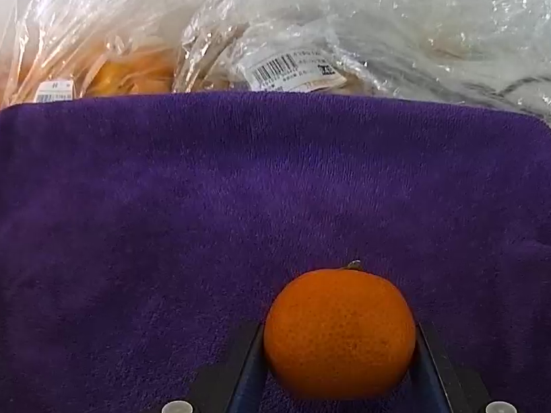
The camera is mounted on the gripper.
1. Does sliding the orange fruit at pixel x=339, y=332 across to the purple towel at pixel x=122, y=232 bring it closer to the camera or take it farther from the camera?
farther
2. Quick check: is the orange fruit at pixel x=339, y=332 less than 1.9 centimeters wide? True or false?
False.
3. If the robot picked up the orange fruit at pixel x=339, y=332, which horizontal direction would it need to carry it to reach the purple towel at pixel x=122, y=232?
left
4. Direction in the image for moving the orange fruit at pixel x=339, y=332 to the purple towel at pixel x=122, y=232? Answer up or down.
up
